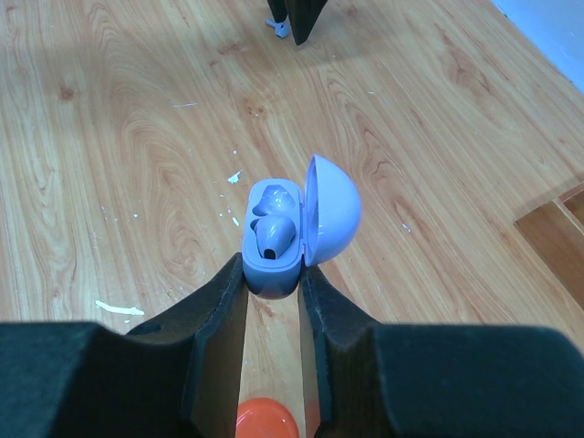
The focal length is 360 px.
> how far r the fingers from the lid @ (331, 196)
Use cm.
Approximately 4.5 centimetres.
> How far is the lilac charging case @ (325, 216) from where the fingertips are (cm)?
Approximately 4.3 centimetres.
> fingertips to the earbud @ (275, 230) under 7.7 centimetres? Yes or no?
Yes.
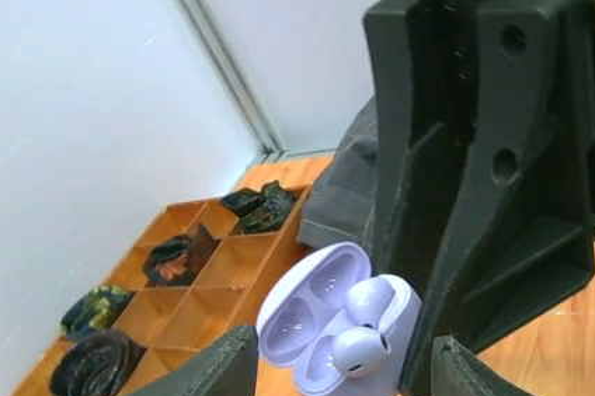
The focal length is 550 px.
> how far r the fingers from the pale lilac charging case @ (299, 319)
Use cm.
Approximately 2.9 centimetres.
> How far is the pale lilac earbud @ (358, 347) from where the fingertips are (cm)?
Approximately 1.3 centimetres.
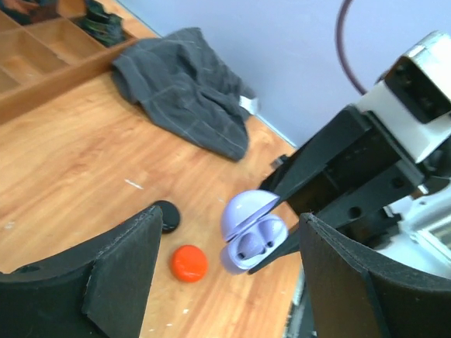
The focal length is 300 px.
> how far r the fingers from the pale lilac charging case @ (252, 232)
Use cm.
Approximately 4.0 centimetres.
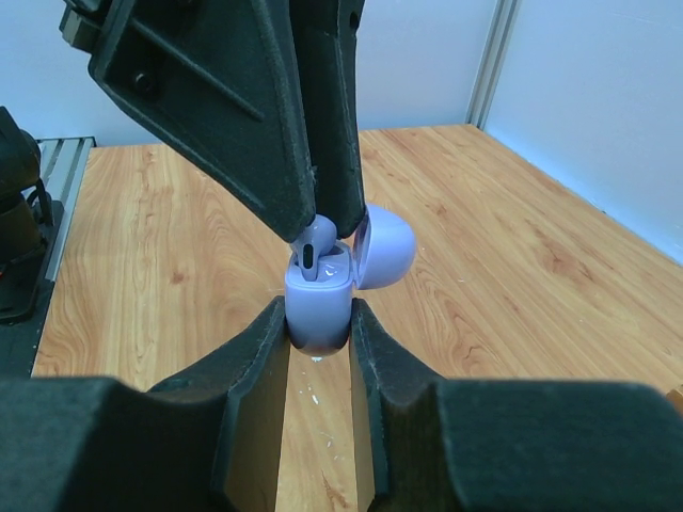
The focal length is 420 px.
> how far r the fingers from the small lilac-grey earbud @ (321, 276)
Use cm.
Approximately 3.0 centimetres.
